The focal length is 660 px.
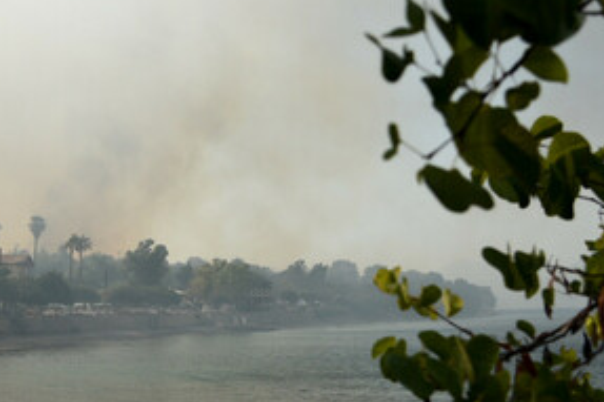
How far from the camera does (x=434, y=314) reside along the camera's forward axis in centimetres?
220

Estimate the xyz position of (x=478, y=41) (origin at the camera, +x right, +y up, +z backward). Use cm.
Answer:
(29, 26, -110)

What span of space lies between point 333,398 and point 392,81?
54.8 m

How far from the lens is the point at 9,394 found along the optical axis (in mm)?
49191

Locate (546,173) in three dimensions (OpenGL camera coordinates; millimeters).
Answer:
(656, 74, -1821)

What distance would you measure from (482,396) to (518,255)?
597 mm

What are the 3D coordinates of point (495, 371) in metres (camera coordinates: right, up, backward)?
(0.43, -0.38, -1.50)

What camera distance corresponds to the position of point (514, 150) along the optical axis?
4.24ft

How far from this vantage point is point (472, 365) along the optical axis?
136cm

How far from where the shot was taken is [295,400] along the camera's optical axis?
51.6m

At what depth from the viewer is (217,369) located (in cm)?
7648

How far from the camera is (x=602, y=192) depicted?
6.20ft

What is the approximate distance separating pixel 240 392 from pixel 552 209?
57.1 m

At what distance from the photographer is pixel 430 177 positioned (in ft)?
4.27

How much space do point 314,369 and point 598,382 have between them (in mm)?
29502

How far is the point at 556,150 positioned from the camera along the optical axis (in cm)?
179

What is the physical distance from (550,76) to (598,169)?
2.21 feet

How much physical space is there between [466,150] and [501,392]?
49 cm
